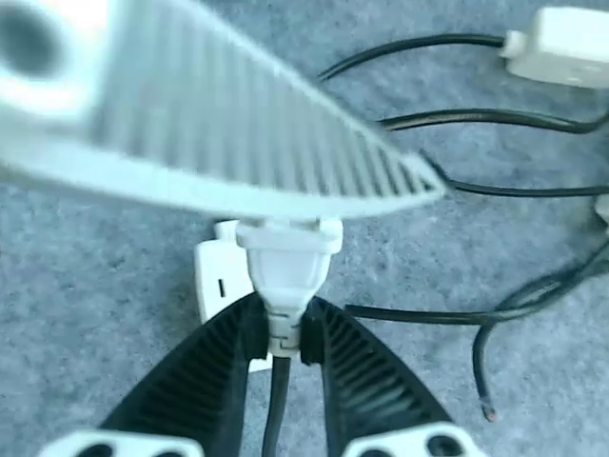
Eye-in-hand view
<question>Say the depth of the white outlet socket at pixel (221, 282). Roughly is fine. Answer in a sentence.</question>
<answer>Judging by eye, the white outlet socket at pixel (221, 282) is 154 mm from the camera.</answer>
<question>What's the distance from my viewpoint to the spot at pixel (342, 397)? Roughly is fine. Answer in a sentence.</question>
<answer>From where the picture was taken, the spot at pixel (342, 397) is about 88 mm away.</answer>
<question>Which object has the greater depth, the white two-prong plug at pixel (284, 269) or the spot at pixel (537, 282)? Answer in a sentence.</question>
<answer>Comparing the spot at pixel (537, 282) and the white two-prong plug at pixel (284, 269), the more distant object is the spot at pixel (537, 282).</answer>
<question>What's the camera depth reading for the spot at pixel (367, 391)? Roughly is fine. Answer in a sentence.</question>
<answer>Relative to the camera, the spot at pixel (367, 391) sits at a depth of 89 mm.</answer>
<question>Are the camera and the spot at pixel (217, 401) separated by more than 200 mm?</question>
<answer>nope</answer>
<question>Give me the direct distance from the white outlet socket at pixel (221, 282) to the white two-prong plug at pixel (284, 269). Roughly is fine. Answer in a sentence.</question>
<answer>A straight line from the white outlet socket at pixel (221, 282) to the white two-prong plug at pixel (284, 269) would be 65 mm long.</answer>
<question>What's the camera depth reading for the spot at pixel (476, 319)? Roughly is fine. Answer in a sentence.</question>
<answer>The image puts the spot at pixel (476, 319) at a depth of 182 mm.</answer>
